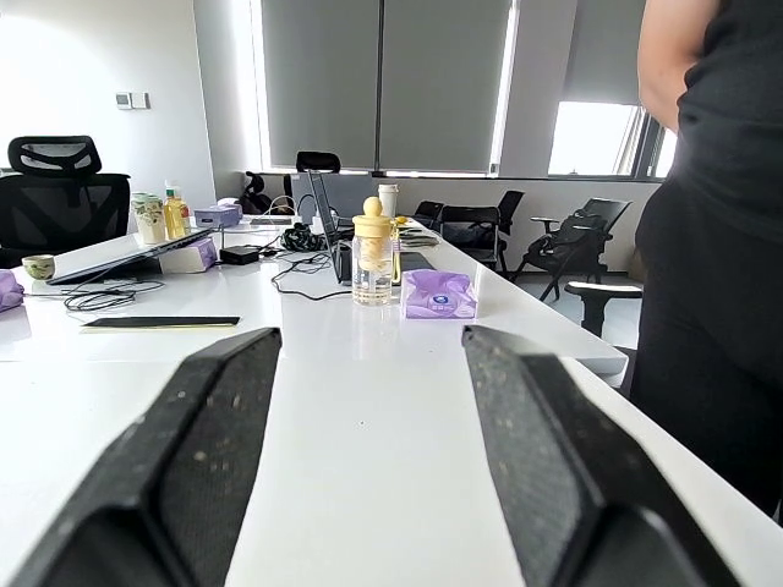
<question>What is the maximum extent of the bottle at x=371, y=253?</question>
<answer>Probably 185 millimetres.</answer>
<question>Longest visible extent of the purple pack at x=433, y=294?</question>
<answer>Best guess, 120 millimetres.</answer>
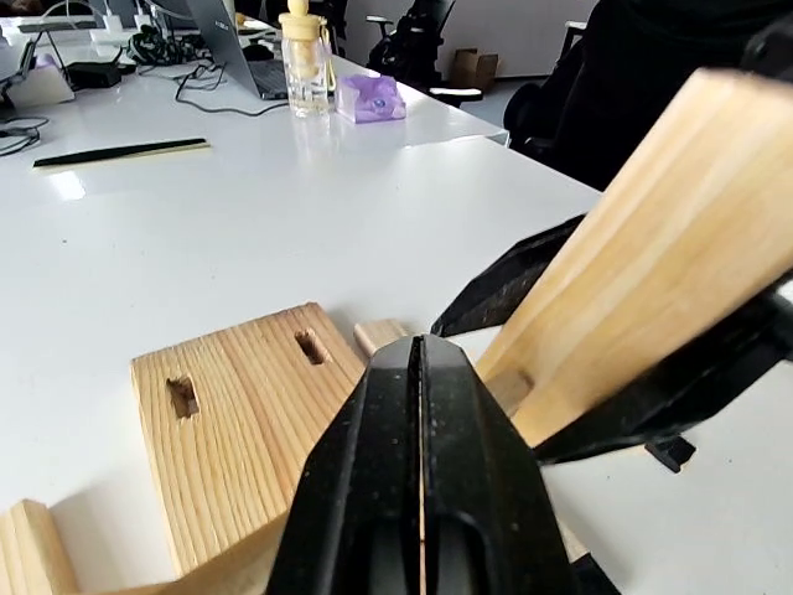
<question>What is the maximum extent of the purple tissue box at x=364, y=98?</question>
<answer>Probably 129 millimetres.</answer>
